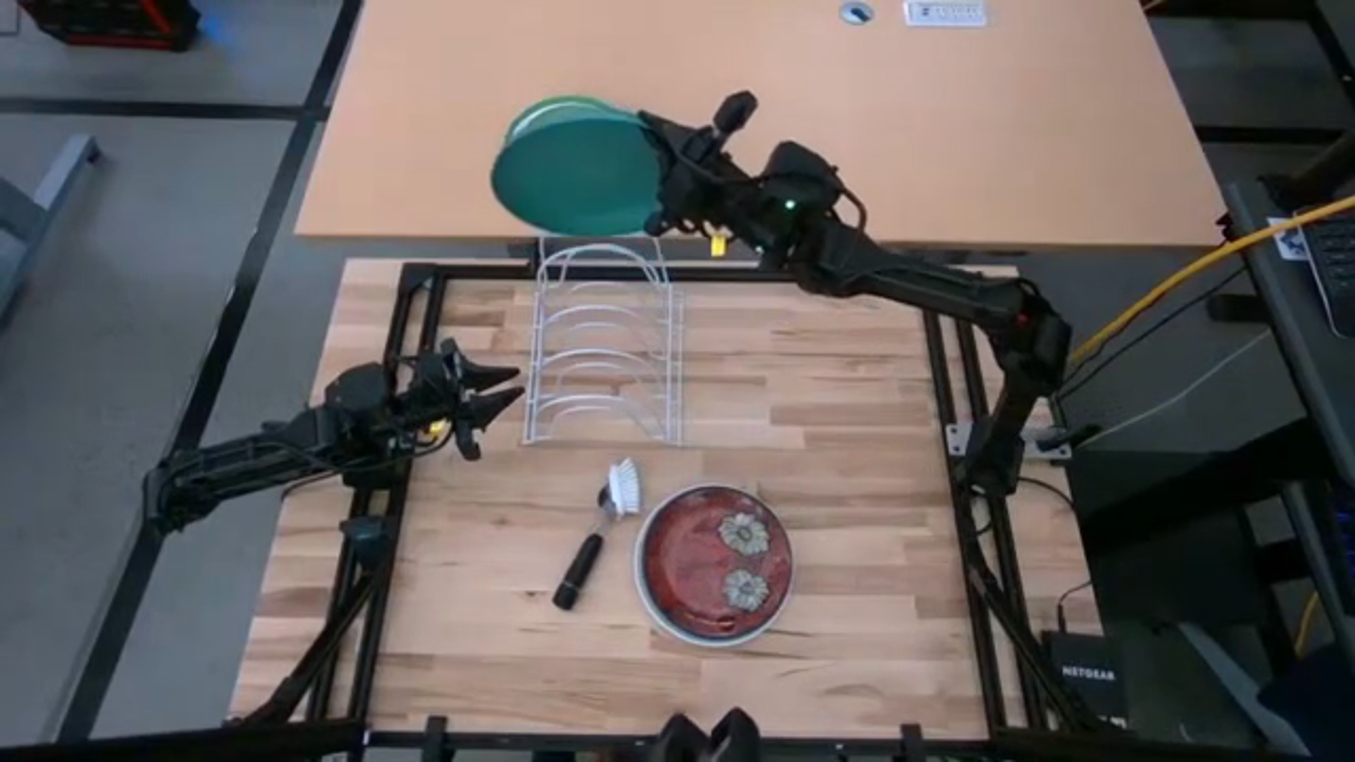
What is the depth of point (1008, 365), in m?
0.697
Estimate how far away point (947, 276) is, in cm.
68.5
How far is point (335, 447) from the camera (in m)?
0.851
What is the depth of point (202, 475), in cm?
84.6
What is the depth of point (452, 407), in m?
0.890
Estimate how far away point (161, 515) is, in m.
0.861
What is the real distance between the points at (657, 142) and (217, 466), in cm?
67.9
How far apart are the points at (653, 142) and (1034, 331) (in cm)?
45.1
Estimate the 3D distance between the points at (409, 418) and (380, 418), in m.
0.045
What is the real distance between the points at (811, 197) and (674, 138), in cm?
17.6
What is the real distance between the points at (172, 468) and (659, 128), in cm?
73.5
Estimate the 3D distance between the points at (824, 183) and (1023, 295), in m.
0.241
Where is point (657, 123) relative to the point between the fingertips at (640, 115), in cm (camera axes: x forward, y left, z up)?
-1.5, -1.9, -1.5
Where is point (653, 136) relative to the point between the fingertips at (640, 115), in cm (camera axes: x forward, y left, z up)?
-0.7, -1.4, -2.6
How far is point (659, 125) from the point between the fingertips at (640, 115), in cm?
3.2
